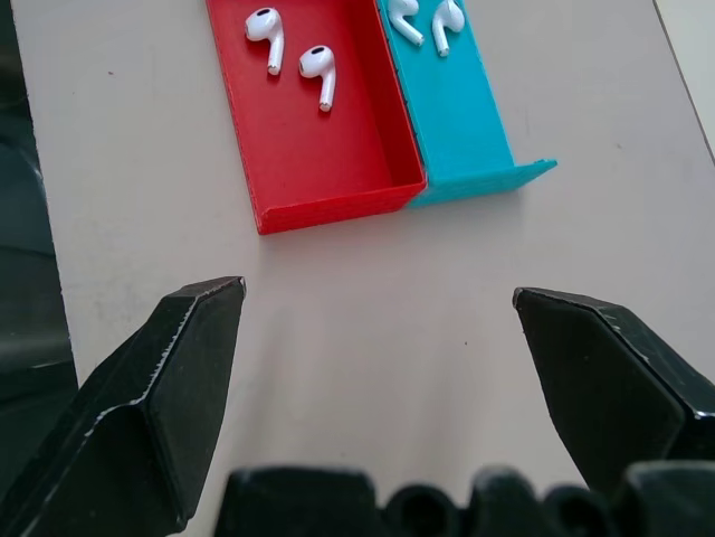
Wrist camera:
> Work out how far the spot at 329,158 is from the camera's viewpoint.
21.5 centimeters
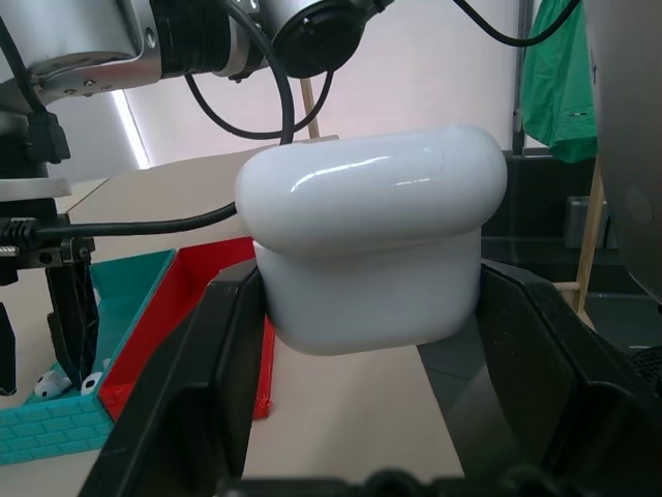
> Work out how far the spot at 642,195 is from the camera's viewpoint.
16.1 centimeters
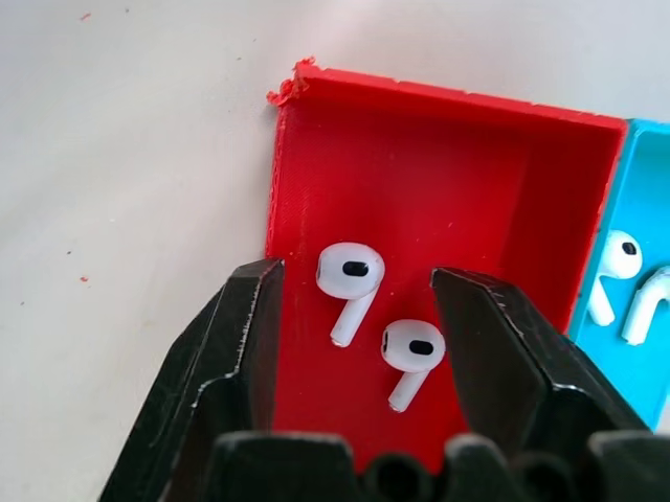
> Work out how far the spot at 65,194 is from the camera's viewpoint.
10.8 centimeters
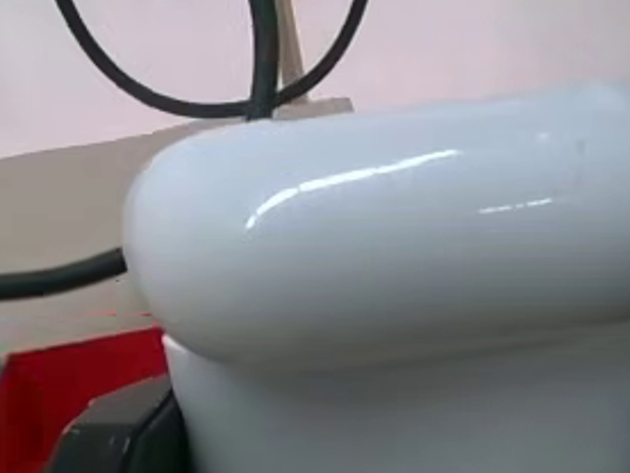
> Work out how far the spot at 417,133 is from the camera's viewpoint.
7.6 centimeters
